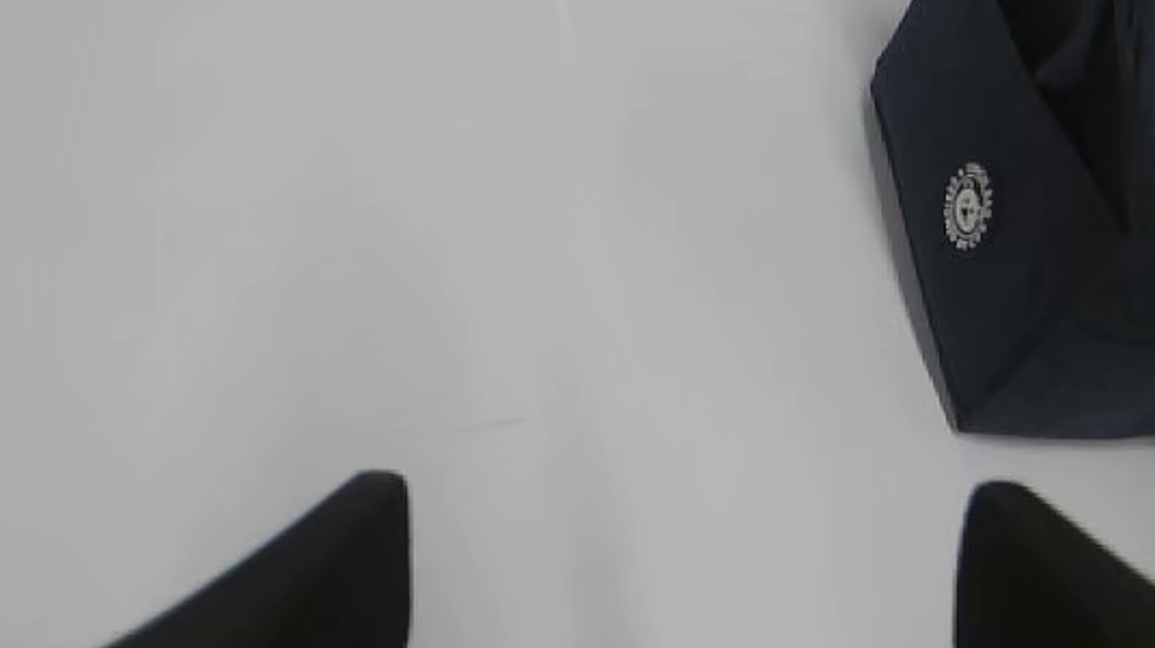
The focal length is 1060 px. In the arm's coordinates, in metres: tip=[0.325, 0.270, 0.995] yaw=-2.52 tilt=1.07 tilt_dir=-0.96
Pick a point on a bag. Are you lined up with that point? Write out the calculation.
Bag: pixel (1119, 175)
Going straight down, the gripper lands: below the picture
Error right in the picture ≈ 0.139 m
Error up in the picture ≈ 0.176 m
Picture right, in the arm's axes = (cos(yaw), sin(yaw)) = (cos(-2.52), sin(-2.52)) = (-0.813, -0.582)
Picture up, in the arm's axes = (-sin(yaw), cos(yaw)) = (0.582, -0.813)
Move = error right · picture right + error up · picture up = 0.139 · (-0.813, -0.582) + 0.176 · (0.582, -0.813) = (-0.011, -0.224) m
Goal = tip + move = (0.325, 0.270) + (-0.011, -0.224) = (0.314, 0.046) m
Distance to move = √((-0.011)² + (-0.224)²) = 0.224 m
Lined up (within 0.02 m)? 0.224 ≥ 0.02, so no
